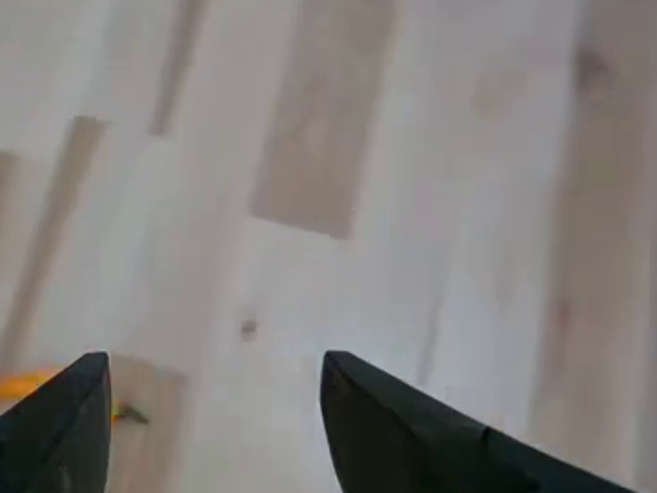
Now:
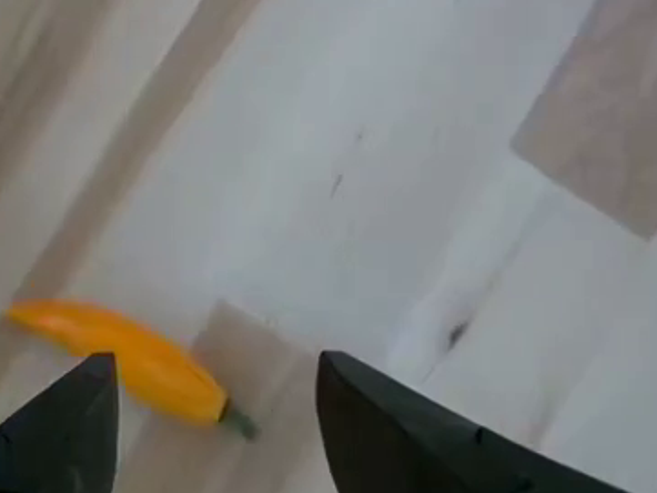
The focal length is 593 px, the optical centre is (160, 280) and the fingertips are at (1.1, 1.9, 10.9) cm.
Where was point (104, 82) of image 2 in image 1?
[6, 249]
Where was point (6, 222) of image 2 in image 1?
out of view
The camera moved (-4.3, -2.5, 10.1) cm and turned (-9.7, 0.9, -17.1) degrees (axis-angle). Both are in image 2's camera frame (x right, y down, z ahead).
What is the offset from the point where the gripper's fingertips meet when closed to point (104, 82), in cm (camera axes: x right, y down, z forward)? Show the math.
Same point in image 1: (6, 249)
Lens distortion: small
Corrected for the turn = (6, 249) rotated by (9.7, -0.9, 17.1) degrees = (23, 100)
Shift in x = 23 - 104 = -81 px
Pixels from centre = 23 - 160 = -137 px
Depth = (focal length * move right - pixels from centre * move ahead) / shift = (593 * (-4.3) - (-137) * 10.1) / (-81) = (-2549.9 - (-1383.7)) / (-81) = -1166.2 / (-81) = 14.4 cm
Right of the camera = (x - centre x) * depth / focal length = (104 - 160) * 14.4 / 593 = -1.4 cm
Down from the camera = (y - centre y) * depth / focal length = (82 - 280) * 14.4 / 593 = -4.8 cm
Offset = (right, down, depth) - fingertips = (-1.4, -4.8, 14.4) - (1.1, 1.9, 10.9) = (-2.5, -6.7, 3.5) cm
If I closed now, would that point be between the fingertips? no
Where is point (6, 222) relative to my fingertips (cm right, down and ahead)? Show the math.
Same point in image 1: out of view, so can't triangulate
Depth by eye: about 14.1 cm
Right of the camera = (x - centre x) * depth / focal length = (6 - 160) * 14.1 / 593 = -3.7 cm
Down from the camera = (y - centre y) * depth / focal length = (222 - 280) * 14.1 / 593 = -1.4 cm
Offset = (right, down, depth) - fingertips = (-3.7, -1.4, 14.1) - (1.1, 1.9, 10.9) = (-4.8, -3.3, 3.2) cm
If I closed now, would that point be between the fingertips? no
